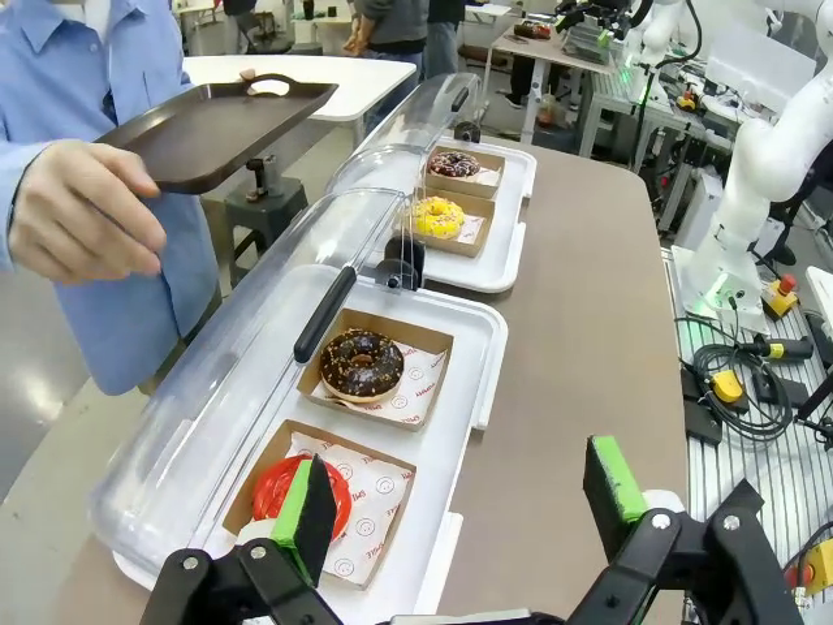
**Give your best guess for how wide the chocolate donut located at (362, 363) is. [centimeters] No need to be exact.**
around 9 centimeters

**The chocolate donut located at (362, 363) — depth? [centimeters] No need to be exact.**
around 52 centimeters

